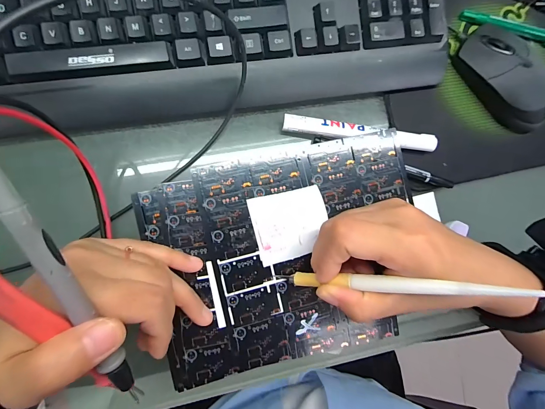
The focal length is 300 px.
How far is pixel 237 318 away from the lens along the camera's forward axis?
21.4 cm

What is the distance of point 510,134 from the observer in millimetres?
303

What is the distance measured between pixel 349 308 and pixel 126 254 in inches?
5.62

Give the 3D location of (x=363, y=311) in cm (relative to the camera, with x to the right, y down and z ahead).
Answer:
(5.6, 6.6, 18.2)

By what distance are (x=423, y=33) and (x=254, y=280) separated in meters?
0.255

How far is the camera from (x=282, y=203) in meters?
0.222

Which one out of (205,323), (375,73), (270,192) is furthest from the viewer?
(375,73)

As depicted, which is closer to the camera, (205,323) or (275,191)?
(205,323)

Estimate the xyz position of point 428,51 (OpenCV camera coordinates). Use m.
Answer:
(0.141, -0.138, 0.267)

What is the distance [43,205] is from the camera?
0.888 ft

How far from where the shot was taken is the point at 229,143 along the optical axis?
26.2cm

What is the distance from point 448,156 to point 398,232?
0.177 metres

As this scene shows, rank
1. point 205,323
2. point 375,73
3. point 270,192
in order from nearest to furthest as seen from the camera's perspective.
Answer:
point 205,323, point 270,192, point 375,73

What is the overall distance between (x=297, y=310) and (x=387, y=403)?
0.377ft

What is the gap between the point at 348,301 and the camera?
0.185m

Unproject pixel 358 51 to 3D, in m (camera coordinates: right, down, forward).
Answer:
(0.075, -0.134, 0.258)

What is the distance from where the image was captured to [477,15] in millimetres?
289

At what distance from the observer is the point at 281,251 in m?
0.220

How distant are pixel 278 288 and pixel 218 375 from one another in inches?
2.93

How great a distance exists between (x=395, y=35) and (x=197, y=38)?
6.52 inches

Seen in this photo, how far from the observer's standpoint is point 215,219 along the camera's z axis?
0.708 ft

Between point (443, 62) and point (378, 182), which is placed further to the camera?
point (443, 62)

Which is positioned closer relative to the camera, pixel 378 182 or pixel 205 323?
pixel 205 323
